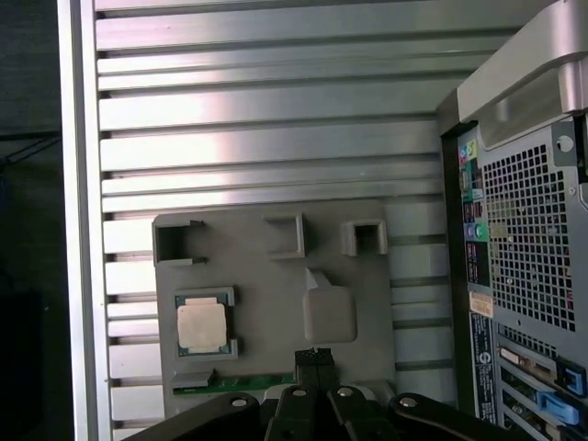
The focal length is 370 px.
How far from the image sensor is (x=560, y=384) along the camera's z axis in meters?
0.214

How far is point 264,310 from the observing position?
1.118 feet

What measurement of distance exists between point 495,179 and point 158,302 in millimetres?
308

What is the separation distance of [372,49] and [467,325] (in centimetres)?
27.6

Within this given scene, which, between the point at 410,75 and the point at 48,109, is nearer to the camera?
the point at 410,75

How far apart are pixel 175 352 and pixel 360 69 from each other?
31.8 cm

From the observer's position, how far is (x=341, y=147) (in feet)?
1.151

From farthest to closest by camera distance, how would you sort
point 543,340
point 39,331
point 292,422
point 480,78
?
point 39,331 → point 480,78 → point 543,340 → point 292,422

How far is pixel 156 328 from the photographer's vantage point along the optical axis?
0.347m

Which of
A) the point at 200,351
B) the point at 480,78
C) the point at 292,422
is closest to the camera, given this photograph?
the point at 292,422

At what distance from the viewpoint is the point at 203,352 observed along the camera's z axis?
32.8 centimetres

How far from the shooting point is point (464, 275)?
329 mm

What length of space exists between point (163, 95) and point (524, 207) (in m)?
0.324

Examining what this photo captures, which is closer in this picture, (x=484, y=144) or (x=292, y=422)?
(x=292, y=422)

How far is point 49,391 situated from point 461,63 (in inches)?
56.68

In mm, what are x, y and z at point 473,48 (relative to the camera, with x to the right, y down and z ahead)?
(177, -172, 353)

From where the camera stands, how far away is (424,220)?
34.8cm

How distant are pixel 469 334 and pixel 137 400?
31.6 cm

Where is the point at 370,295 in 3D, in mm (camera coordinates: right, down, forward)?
(73, 67, 342)

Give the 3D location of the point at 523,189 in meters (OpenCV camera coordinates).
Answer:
(0.155, -0.023, 0.242)

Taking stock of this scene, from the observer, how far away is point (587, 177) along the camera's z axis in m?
0.194

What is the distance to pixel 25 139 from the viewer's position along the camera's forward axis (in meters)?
1.017

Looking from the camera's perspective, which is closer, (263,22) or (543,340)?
(543,340)
